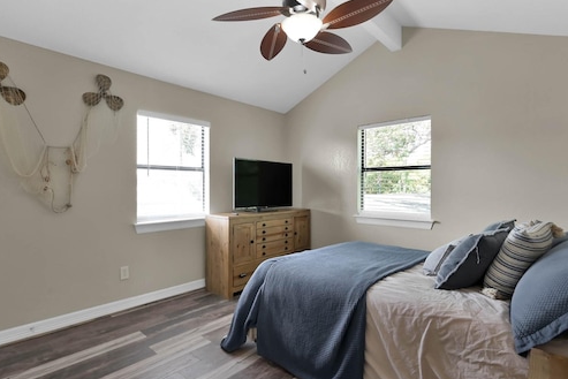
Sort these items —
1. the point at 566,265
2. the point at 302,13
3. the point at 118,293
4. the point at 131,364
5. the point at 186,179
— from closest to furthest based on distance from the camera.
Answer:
the point at 566,265
the point at 302,13
the point at 131,364
the point at 118,293
the point at 186,179

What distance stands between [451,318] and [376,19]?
9.25 ft

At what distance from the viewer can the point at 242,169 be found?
4062 millimetres

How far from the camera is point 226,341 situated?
8.13 feet

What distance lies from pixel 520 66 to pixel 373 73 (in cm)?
147

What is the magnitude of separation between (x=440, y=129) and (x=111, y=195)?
3.45 metres

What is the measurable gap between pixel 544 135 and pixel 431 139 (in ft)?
3.15

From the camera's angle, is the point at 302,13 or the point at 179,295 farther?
the point at 179,295

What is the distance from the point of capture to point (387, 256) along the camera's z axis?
8.78ft

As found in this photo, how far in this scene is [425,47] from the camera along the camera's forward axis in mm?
3651

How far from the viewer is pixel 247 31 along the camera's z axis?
10.4 ft

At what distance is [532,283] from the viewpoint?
1477 millimetres

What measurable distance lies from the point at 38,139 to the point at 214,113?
74.2 inches

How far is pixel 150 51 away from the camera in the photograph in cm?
308

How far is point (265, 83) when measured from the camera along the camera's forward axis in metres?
4.13

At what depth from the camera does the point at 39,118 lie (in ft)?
8.86

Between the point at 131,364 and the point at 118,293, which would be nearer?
the point at 131,364

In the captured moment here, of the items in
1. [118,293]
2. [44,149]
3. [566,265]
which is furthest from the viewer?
[118,293]

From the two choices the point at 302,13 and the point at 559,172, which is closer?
the point at 302,13

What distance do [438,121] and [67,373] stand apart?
3941 mm

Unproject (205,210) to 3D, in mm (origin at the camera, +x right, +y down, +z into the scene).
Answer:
(-968, 255, 4025)

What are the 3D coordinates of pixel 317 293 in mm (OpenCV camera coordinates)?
(206, 648, 2063)

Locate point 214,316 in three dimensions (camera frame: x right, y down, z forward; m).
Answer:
(-0.67, 1.21, 3.13)
